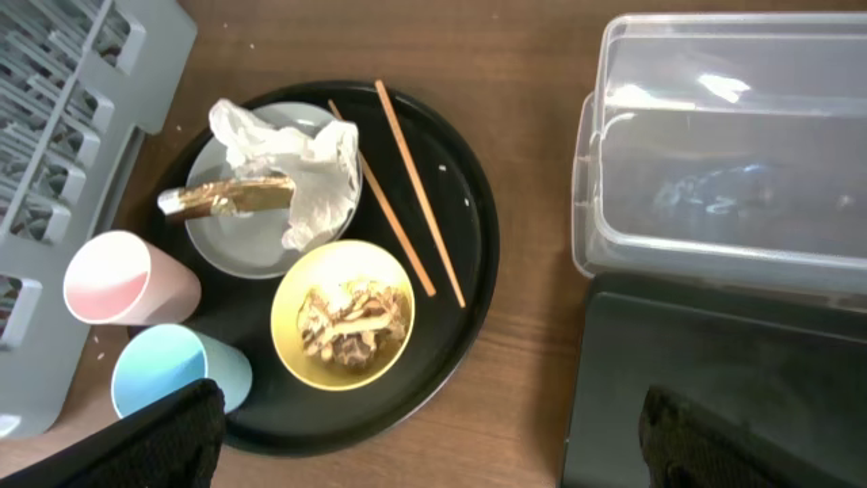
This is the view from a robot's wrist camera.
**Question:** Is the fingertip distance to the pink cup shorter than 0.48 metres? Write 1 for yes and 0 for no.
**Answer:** 1

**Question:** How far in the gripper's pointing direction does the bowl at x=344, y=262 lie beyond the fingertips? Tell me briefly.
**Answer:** The bowl at x=344, y=262: 0.269 metres.

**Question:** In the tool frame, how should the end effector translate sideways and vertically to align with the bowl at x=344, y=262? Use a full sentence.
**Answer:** Move the gripper 0.075 metres to the left and 0.102 metres down.

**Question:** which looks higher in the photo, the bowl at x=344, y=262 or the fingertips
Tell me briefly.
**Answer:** The bowl at x=344, y=262 is higher in the photo.

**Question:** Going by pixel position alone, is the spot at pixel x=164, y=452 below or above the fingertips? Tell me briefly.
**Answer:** The spot at pixel x=164, y=452 appears below the fingertips in the shot.

